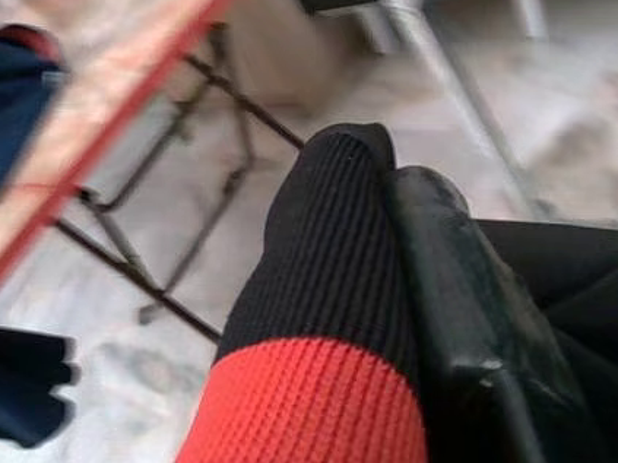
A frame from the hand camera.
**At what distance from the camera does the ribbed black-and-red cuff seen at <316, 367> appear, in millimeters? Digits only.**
70

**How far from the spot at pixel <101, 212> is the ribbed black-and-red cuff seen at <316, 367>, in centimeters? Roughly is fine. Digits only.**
88

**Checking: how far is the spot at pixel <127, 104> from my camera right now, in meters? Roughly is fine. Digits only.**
0.52

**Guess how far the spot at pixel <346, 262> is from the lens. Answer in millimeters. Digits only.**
66

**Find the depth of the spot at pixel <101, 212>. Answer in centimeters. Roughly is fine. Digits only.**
89

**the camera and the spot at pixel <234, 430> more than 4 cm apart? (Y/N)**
Y

